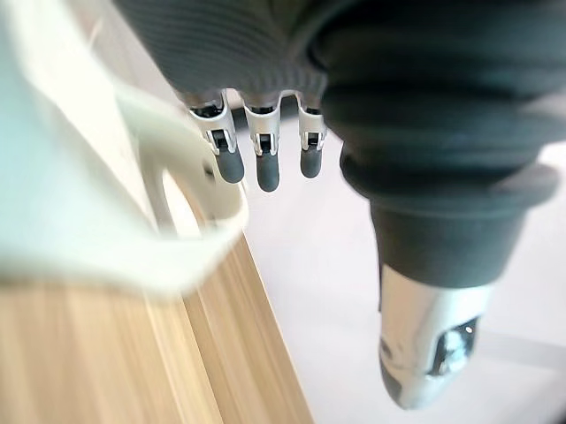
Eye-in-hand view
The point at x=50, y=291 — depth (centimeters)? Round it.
12 centimeters
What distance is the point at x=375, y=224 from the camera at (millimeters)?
70 millimeters
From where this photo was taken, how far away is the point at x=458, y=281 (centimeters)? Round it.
6 centimeters
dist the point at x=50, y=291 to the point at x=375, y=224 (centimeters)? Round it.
14 centimeters
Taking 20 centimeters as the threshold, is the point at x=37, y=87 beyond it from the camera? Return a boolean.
False
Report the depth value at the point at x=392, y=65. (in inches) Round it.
2 inches
